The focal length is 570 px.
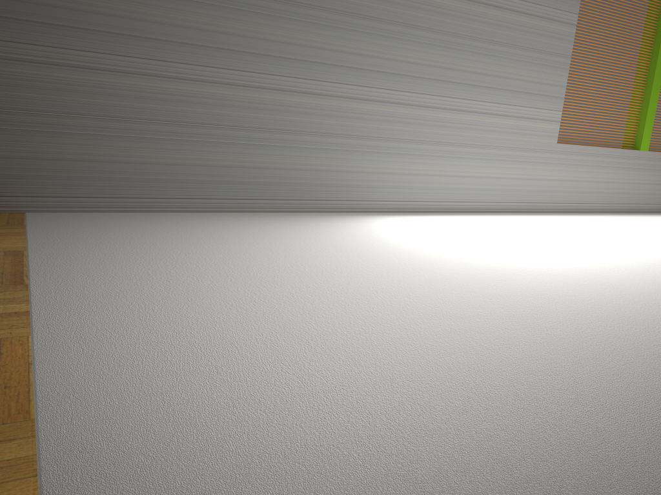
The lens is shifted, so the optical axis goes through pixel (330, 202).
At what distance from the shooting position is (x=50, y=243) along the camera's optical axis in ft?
9.06

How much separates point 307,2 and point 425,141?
1452 mm

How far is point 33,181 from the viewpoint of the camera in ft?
10.9

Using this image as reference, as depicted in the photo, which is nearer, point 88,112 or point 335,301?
point 335,301

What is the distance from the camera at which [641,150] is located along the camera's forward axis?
5.96 m

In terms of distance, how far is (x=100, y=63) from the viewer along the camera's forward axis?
3.37 metres

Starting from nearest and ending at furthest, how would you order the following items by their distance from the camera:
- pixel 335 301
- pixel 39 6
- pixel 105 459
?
pixel 105 459, pixel 335 301, pixel 39 6

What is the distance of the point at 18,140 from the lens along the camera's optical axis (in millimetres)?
3252

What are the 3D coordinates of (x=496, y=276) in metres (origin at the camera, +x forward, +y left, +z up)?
(3.01, -0.88, -0.39)

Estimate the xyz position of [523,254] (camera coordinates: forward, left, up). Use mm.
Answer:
(3567, -1204, -332)

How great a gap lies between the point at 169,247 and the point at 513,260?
1.97m

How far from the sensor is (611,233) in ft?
15.3

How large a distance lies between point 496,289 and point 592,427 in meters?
1.23

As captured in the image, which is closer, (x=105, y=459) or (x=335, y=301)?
(x=105, y=459)

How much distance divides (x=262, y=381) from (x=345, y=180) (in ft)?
9.18

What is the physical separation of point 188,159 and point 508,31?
114 inches

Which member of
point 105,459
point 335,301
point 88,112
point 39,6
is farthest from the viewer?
point 88,112

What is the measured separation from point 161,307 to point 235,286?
1.27 feet

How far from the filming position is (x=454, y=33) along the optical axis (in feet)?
14.9

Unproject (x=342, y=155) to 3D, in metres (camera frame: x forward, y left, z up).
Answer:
(4.27, -0.09, 0.35)

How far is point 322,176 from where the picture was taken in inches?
166

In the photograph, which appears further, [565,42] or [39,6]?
[565,42]

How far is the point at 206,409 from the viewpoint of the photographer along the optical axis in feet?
4.77
